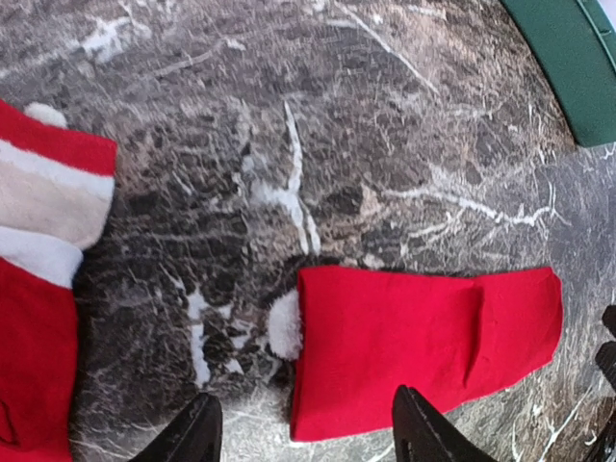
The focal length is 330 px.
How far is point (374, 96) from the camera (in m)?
0.167
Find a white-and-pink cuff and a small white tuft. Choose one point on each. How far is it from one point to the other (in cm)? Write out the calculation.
White-and-pink cuff: pixel (43, 207), depth ≈ 9.8 cm
Small white tuft: pixel (285, 325), depth ≈ 13.4 cm
Offset in the image plane ≈ 10.2 cm
Depth offset = 13.4 - 9.8 = 3.6 cm
Distance = √(offset in the image plane² + depth offset²) = √(10.2² + 3.6²) = 10.8 cm
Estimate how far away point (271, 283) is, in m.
0.134
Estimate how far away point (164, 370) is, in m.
0.114
